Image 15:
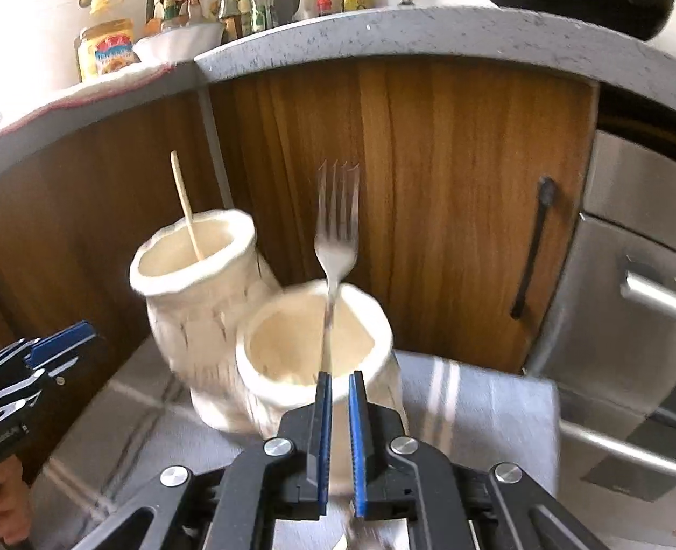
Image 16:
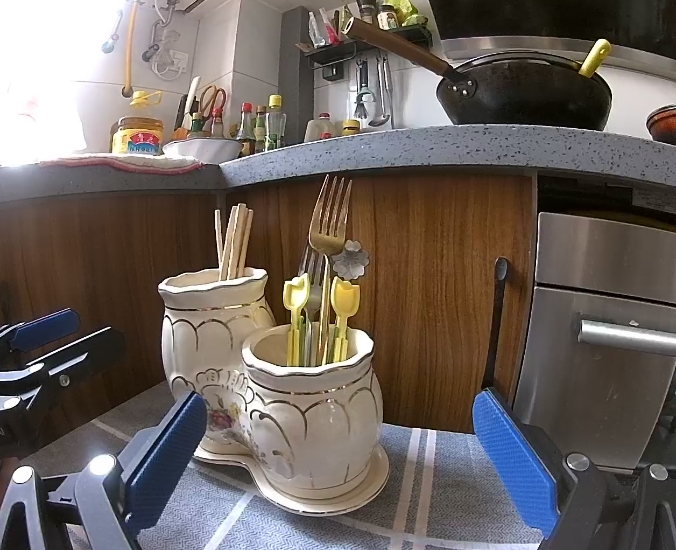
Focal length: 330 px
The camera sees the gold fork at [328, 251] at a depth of 23.8 centimetres.
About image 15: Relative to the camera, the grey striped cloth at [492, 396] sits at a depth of 25.0 centimetres.
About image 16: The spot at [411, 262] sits 38.4 centimetres from the camera.
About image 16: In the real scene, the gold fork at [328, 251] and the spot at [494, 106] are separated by 43.2 centimetres, point to point.
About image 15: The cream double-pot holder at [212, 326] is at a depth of 17.3 centimetres.
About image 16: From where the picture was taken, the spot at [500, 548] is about 13.9 centimetres away.
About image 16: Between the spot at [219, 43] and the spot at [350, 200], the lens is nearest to the spot at [350, 200].
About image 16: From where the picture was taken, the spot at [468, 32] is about 69.1 centimetres away.
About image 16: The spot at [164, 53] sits 85.8 centimetres from the camera.
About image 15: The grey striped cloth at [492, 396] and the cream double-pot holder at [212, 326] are 23.0 centimetres apart.
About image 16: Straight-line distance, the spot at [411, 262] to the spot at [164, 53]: 114.6 centimetres.
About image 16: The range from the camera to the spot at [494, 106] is 45.4 centimetres.
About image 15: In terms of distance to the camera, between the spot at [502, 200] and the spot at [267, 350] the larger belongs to the spot at [502, 200].
